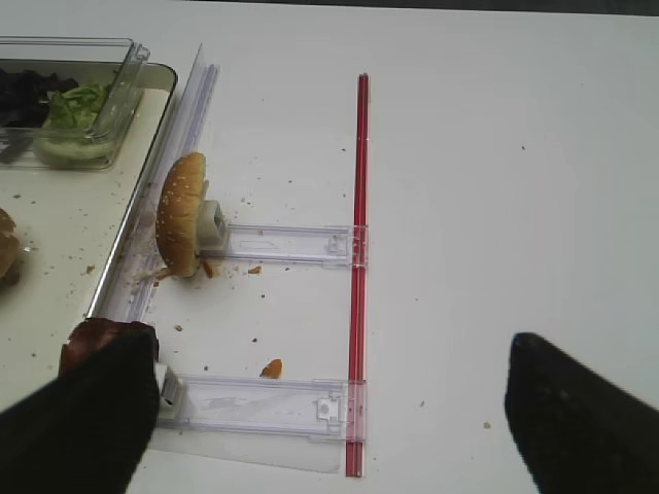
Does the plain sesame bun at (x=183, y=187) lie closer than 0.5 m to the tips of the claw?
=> yes
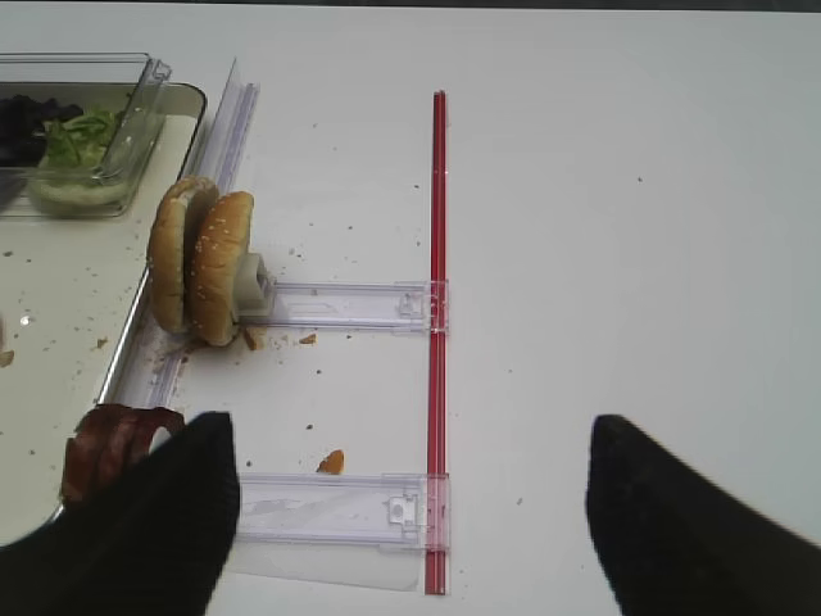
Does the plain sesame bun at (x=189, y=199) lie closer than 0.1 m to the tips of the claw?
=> no
